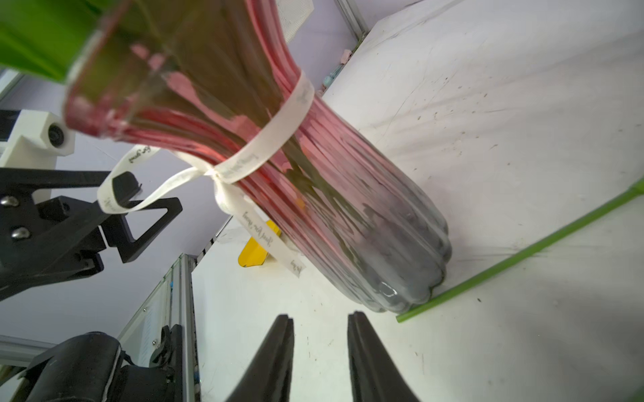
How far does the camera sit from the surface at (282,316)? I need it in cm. It's 9.0 cm away.
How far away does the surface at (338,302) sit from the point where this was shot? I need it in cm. It's 22.6 cm away.
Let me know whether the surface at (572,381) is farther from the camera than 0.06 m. Yes
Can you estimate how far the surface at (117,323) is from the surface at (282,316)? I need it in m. Just about 0.703 m.
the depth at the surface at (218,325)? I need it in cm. Roughly 33.2 cm.
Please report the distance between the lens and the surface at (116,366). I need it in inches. 10.5 in.
